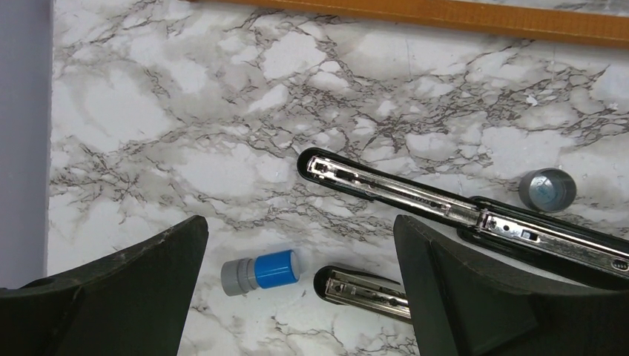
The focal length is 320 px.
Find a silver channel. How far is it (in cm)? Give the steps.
Location: (398, 192)
Edge pixels: (308, 164), (478, 218)
Span in pixels = sqrt((478 - 308)^2 + (218 - 164)^2) = 178 px
True span: about 13.1 cm
Distance = focal length * true span / span in pixels = 320 * 13.1 / 178 = 23.6 cm
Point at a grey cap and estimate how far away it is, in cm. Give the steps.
Location: (239, 282)
Edge pixels: (236, 260), (241, 294)
Span in pixels = sqrt((241 - 236)^2 + (294 - 260)^2) = 34 px
True span: about 2.7 cm
Distance = focal length * true span / span in pixels = 320 * 2.7 / 34 = 25.4 cm
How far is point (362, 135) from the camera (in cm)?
27.3
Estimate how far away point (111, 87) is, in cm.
32.5
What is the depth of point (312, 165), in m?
0.25
